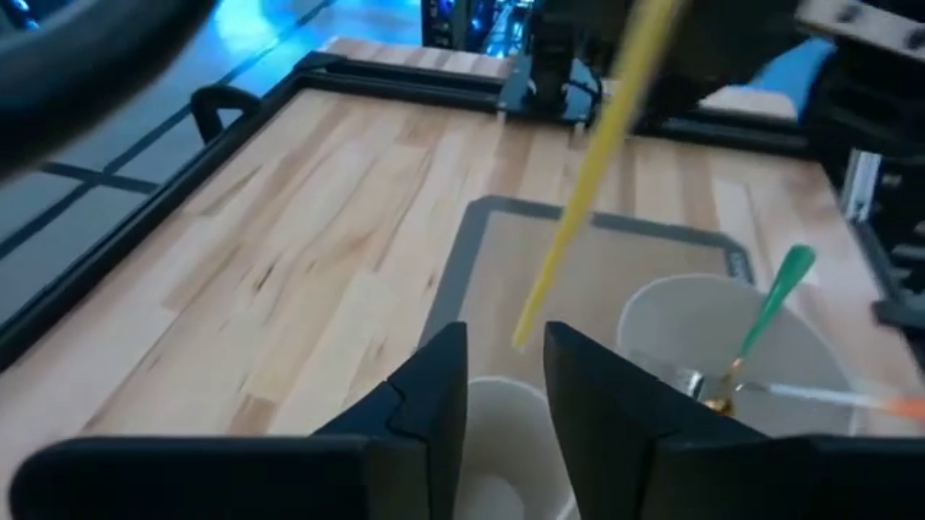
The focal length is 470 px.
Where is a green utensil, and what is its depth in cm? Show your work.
Location: (801, 254)
Edge pixels: (740, 358), (807, 245)
Size in the image = √((807 - 740)² + (358 - 245)²) = 131 px
Real size ≈ 9.6 cm
Depth = focal length × real size / size in the image = 470 × 9.6 / 131 = 34.4 cm
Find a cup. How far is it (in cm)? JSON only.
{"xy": [531, 468], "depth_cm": 26.8}
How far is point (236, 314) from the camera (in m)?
0.422
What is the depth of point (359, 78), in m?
0.723
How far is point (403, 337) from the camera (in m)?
0.410
